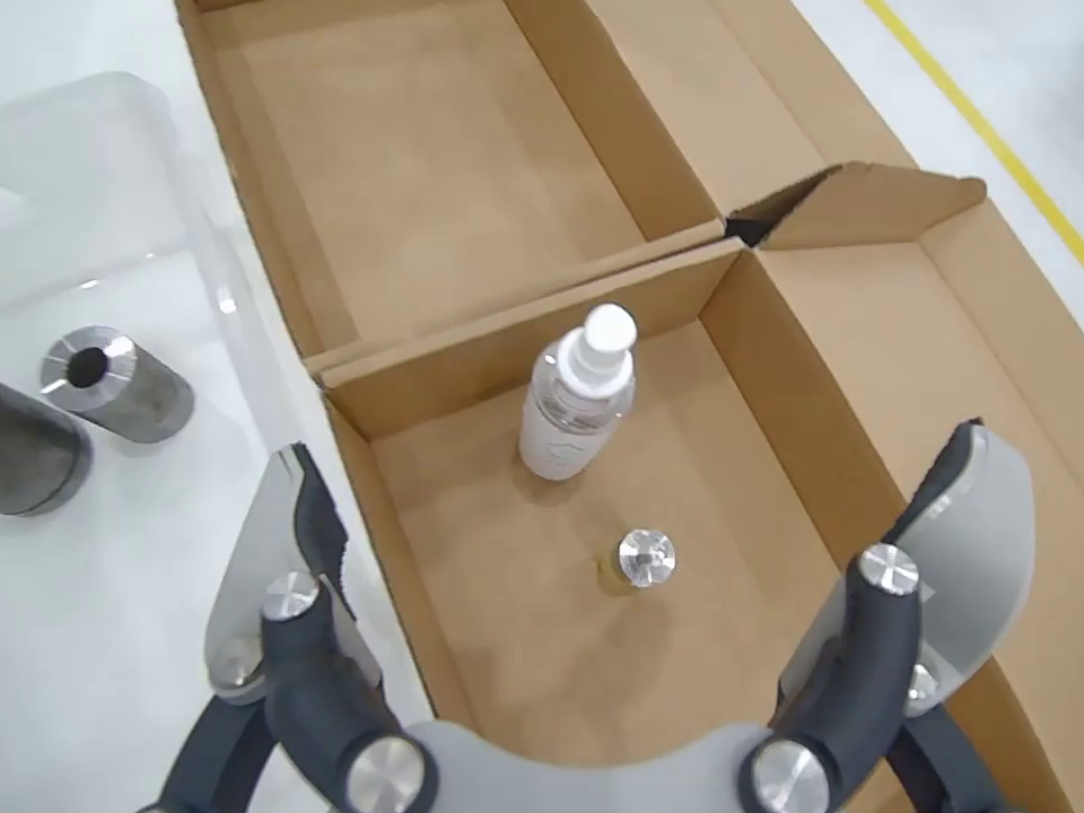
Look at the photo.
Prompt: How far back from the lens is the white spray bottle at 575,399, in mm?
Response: It's roughly 190 mm from the lens.

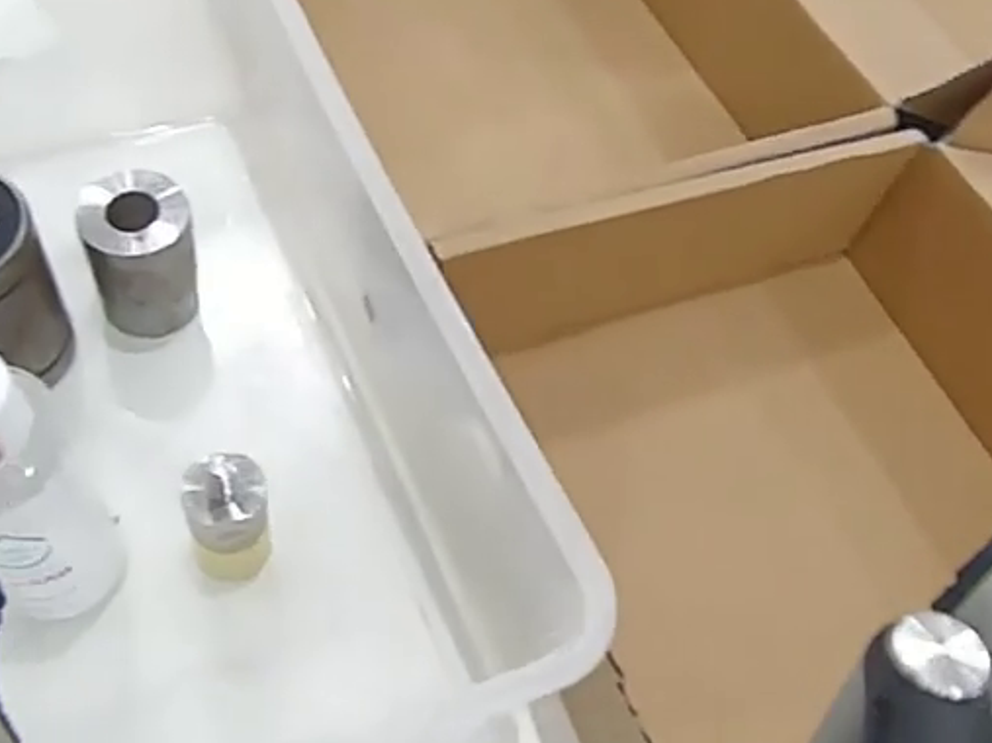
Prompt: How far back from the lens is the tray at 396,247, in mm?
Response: It's roughly 265 mm from the lens.

